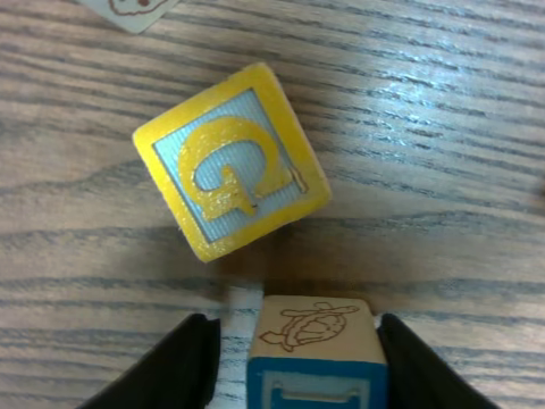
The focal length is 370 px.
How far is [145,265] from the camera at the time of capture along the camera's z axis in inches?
4.30

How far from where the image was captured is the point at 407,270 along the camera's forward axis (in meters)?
0.102

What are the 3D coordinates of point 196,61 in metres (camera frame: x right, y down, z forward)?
(-0.020, -0.037, 0.098)

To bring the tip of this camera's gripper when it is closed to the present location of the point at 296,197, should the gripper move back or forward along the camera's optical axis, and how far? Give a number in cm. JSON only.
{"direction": "back", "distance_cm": 2.5}

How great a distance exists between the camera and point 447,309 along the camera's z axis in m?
0.102

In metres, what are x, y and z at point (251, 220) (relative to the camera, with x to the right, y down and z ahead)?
(-0.004, 0.003, 0.072)

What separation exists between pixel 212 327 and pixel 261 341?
0.97 inches

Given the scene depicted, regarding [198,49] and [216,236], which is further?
[198,49]

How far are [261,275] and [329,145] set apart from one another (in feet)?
0.135

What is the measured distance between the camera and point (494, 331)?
0.102 metres

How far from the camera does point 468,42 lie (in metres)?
0.090

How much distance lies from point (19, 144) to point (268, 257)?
0.078m

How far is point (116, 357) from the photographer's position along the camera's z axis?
116mm

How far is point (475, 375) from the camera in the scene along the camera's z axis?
0.105 meters

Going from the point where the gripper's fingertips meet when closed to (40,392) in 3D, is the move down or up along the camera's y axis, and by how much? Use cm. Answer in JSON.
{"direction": "down", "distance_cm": 2.7}

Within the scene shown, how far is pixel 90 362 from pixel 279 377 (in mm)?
73

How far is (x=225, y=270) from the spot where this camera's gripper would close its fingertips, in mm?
24

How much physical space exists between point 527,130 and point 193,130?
0.083 meters

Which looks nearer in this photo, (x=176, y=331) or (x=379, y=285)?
(x=176, y=331)

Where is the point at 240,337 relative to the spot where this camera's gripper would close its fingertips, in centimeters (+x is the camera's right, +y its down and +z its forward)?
(-1.2, 0.6, 1.5)

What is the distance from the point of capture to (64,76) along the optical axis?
0.334 ft

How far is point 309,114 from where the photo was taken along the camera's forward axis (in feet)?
0.318

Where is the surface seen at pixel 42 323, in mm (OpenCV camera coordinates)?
(-71, 37, 116)
